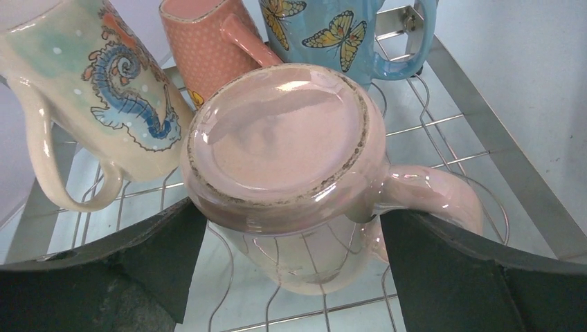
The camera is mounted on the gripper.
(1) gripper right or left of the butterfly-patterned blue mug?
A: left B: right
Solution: A
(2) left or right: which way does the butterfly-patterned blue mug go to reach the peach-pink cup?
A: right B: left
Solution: B
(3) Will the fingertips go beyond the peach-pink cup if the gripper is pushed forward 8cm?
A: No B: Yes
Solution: A
